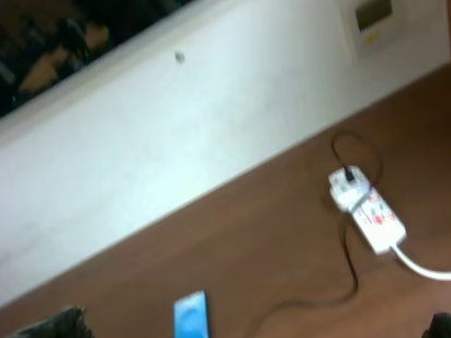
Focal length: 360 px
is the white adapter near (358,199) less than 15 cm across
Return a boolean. true
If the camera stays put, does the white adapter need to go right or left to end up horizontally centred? left
